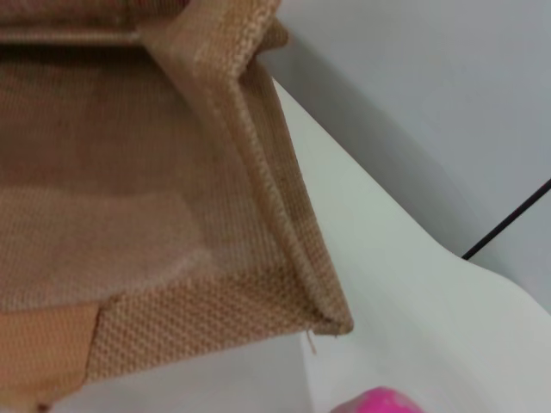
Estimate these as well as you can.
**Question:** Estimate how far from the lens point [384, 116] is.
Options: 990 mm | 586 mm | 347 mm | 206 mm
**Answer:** 347 mm

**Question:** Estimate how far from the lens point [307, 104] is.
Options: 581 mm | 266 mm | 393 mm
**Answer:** 393 mm

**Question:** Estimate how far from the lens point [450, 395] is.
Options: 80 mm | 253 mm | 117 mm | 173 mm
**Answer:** 253 mm

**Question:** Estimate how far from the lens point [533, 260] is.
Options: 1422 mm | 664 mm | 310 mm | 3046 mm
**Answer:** 310 mm

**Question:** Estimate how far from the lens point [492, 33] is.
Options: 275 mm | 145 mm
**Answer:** 275 mm

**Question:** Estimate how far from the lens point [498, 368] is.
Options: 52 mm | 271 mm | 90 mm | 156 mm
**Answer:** 271 mm

